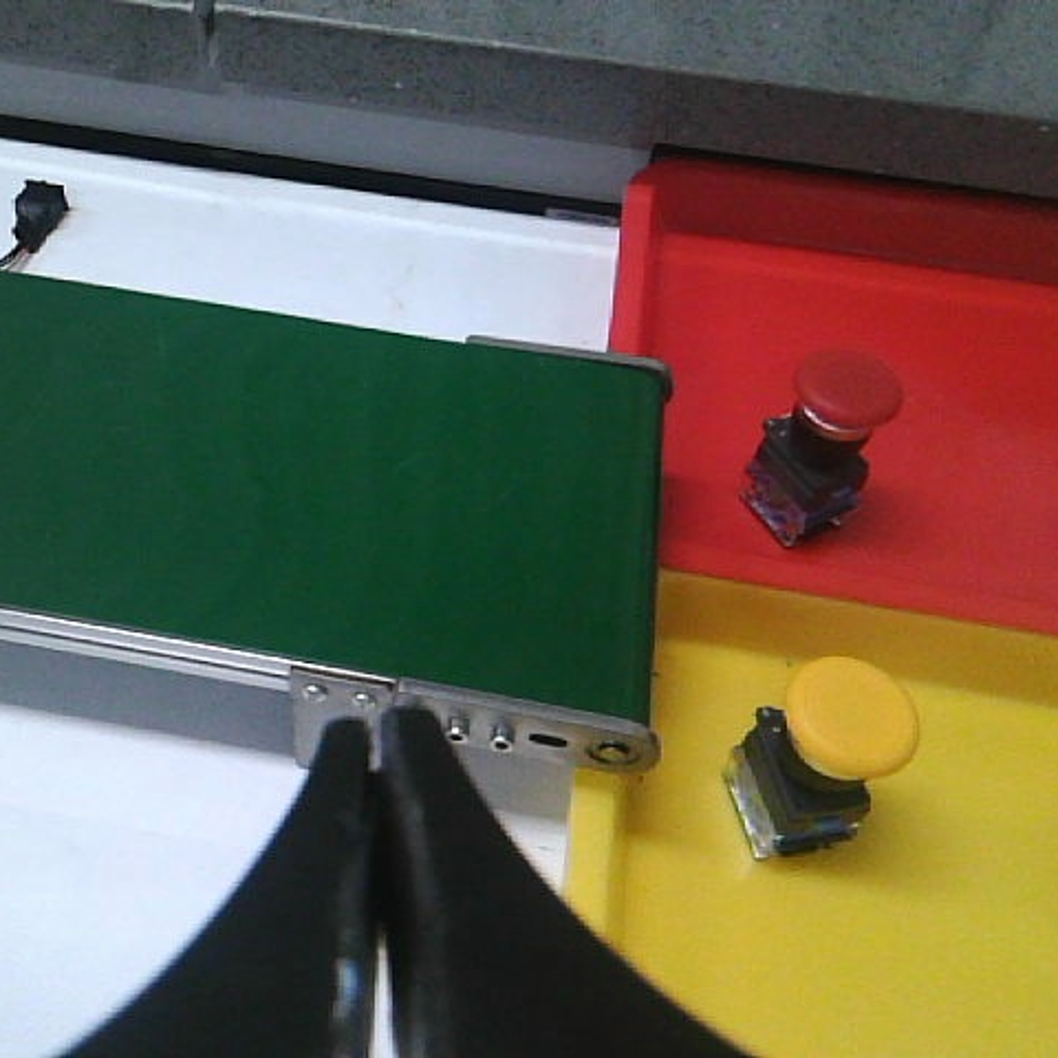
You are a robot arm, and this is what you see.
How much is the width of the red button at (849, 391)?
37 mm
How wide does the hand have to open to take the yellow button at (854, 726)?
37 mm
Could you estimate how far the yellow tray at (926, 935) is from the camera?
352 mm
